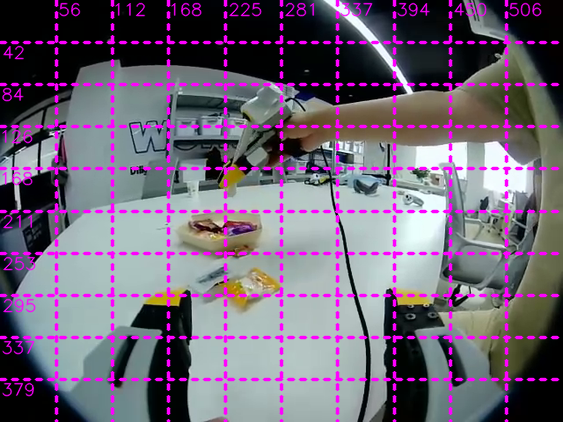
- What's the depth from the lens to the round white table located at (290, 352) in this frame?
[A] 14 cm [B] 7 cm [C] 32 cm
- [A] 14 cm
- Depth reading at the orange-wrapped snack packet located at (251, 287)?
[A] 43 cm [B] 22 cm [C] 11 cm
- [B] 22 cm
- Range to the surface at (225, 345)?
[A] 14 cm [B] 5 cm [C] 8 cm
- [A] 14 cm
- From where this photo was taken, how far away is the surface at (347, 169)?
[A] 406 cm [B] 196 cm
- [A] 406 cm
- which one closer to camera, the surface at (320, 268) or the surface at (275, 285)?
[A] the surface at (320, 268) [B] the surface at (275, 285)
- [B] the surface at (275, 285)
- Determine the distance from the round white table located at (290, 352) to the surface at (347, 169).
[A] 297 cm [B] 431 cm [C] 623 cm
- [B] 431 cm
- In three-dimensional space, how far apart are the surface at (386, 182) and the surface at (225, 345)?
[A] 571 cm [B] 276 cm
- [B] 276 cm
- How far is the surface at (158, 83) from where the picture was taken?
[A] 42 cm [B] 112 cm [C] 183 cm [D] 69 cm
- [C] 183 cm
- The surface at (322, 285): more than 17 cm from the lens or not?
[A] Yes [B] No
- [A] Yes
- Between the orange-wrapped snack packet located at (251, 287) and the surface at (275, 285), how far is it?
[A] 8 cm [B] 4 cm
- [B] 4 cm
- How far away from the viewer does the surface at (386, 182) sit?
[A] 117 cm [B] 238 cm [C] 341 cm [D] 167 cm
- [B] 238 cm
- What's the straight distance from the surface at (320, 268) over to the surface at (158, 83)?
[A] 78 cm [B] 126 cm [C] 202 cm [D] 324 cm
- [D] 324 cm
